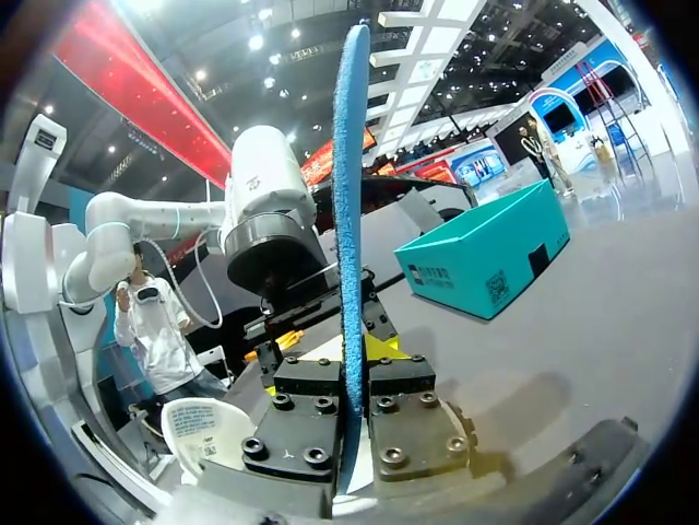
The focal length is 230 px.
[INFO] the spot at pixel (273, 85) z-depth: 4.57 m
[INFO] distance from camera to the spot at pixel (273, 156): 0.26 m
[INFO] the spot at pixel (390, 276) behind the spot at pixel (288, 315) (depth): 2.42 m
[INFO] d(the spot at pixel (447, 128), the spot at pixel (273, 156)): 9.15 m
